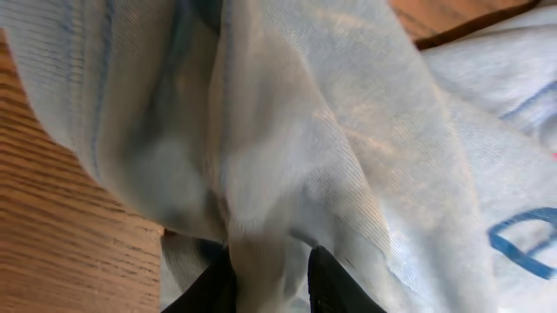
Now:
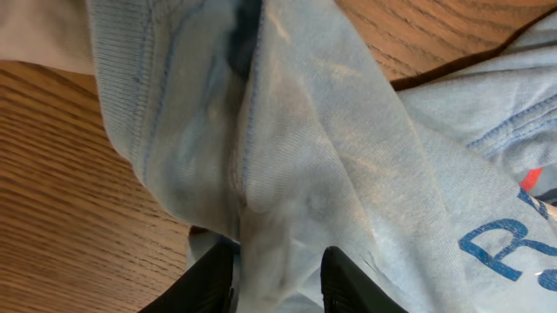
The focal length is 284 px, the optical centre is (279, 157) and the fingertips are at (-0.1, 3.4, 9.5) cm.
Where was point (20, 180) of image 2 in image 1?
out of view
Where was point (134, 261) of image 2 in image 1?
[95, 265]
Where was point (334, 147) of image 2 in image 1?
[338, 123]
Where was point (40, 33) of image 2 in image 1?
out of view
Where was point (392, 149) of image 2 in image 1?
[414, 124]
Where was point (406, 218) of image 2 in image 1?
[427, 210]
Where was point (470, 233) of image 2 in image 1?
[498, 225]
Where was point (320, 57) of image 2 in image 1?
[317, 5]
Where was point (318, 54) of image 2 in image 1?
[314, 1]
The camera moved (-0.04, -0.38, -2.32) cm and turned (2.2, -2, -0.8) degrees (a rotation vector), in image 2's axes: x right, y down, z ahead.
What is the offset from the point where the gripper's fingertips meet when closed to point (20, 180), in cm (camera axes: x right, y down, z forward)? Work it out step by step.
Same point in image 1: out of view, so can't triangulate
Depth by eye ≈ 12.2 cm
Right of the camera ≈ -11.3 cm
Down from the camera ≈ 1.0 cm
From the fingertips = (right, down, depth) − fingertips = (-11.3, 1.0, 12.2) − (-0.1, 3.4, 9.5) = (-11.2, -2.4, 2.7) cm
Between the fingers? no
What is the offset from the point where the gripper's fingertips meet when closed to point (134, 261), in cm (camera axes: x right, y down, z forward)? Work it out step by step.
Same point in image 1: (95, 265)
Lens distortion: small
Without the rotation = (95, 265) rotated by (-2.2, 2, 0.8) degrees = (105, 273)
Parallax in x = 105 − 134 = -29 px
Pixels from centre = 105 − 279 = -174 px
Depth = (focal length × move right − pixels from centre × move ahead) / parallax = (284 × (-0.04) − (-174) × (-2.32)) / (-29) = (-11.36 − 403.68) / (-29) = -415.04 / (-29) = 14.3 cm
Right of the camera = (x − centre x) × depth / focal length = (134 − 279) × 14.3 / 284 = -7.3 cm
Down from the camera = (y − centre y) × depth / focal length = (261 − 157) × 14.3 / 284 = 5.2 cm
From the fingertips = (right, down, depth) − fingertips = (-7.3, 5.2, 14.3) − (-0.1, 3.4, 9.5) = (-7.2, 1.8, 4.8) cm
Between the fingers? no
